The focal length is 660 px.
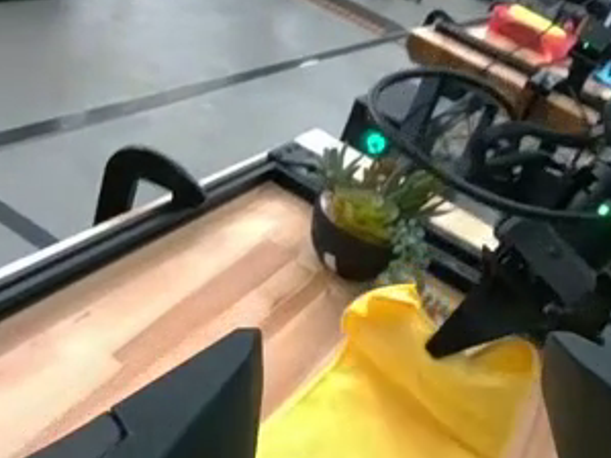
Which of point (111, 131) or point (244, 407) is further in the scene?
point (111, 131)

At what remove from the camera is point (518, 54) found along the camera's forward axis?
1.768 metres

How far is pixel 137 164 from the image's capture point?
0.624m

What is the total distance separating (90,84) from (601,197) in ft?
8.638

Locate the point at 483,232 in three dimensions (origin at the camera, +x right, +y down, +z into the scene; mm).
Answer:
(219, 4, 801)

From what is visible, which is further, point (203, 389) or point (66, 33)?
point (66, 33)

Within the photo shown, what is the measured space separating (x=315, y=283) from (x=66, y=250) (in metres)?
0.217

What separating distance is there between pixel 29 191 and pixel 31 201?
51 millimetres

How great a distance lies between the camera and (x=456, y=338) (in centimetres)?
44.5

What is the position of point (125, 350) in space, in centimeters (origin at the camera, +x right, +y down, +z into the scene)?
(-12.7, 8.7, 47.8)

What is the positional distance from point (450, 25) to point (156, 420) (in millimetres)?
1892

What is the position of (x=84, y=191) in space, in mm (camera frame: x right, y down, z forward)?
(-682, -116, 2121)

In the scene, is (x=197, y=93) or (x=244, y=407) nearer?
(x=244, y=407)

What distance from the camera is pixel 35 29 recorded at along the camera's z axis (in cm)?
300.3

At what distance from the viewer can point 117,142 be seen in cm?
242.7

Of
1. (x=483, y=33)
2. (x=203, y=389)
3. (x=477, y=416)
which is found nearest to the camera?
(x=203, y=389)

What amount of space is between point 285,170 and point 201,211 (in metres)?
0.137

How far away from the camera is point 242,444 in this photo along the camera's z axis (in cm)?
9.2

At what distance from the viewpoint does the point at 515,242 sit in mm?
410

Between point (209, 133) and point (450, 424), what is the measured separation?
2356 mm

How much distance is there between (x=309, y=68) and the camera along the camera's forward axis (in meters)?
3.715

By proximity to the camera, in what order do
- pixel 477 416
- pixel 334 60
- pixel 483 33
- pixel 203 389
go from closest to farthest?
pixel 203 389 → pixel 477 416 → pixel 483 33 → pixel 334 60

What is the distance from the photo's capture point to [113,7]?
3.555 m
